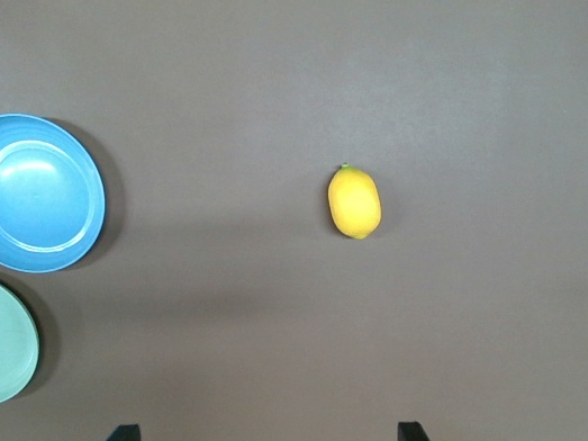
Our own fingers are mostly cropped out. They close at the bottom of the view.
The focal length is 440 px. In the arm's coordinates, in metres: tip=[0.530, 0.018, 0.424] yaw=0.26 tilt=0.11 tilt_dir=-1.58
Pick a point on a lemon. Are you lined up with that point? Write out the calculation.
Lemon: pixel (355, 207)
Spot straight below the gripper: (297, 243)
Offset right in the image ≈ 0.070 m
Offset up in the image ≈ 0.052 m
Image right, in the arm's axes = (cos(yaw), sin(yaw)) = (cos(0.26), sin(0.26)) = (0.966, 0.257)
Image up, in the arm's axes = (-sin(yaw), cos(yaw)) = (-0.257, 0.966)
Move = offset right * image right + offset up * image up = 0.070 * (0.966, 0.257) + 0.052 * (-0.257, 0.966) = (0.054, 0.068) m
Goal = tip + move = (0.530, 0.018) + (0.054, 0.068) = (0.584, 0.086) m
Distance to move = sqrt(0.054^2 + 0.068^2) = 0.087 m
Lined up (within 0.02 m)? 0.087 >= 0.02, so no
